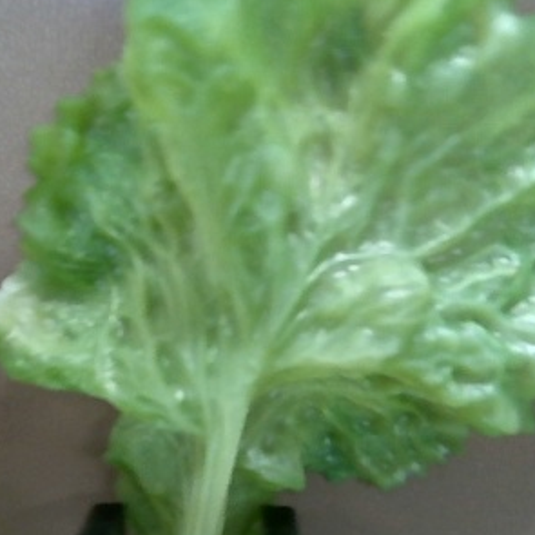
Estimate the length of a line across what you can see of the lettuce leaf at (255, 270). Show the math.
Real size ≈ 9.2 cm
Edges: (95, 80), (422, 468)
Size in pixels = sqrt((422 - 95)^2 + (468 - 80)^2) = 507 px
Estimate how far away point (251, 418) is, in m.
0.13
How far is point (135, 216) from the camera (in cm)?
11.9
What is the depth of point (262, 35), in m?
0.11
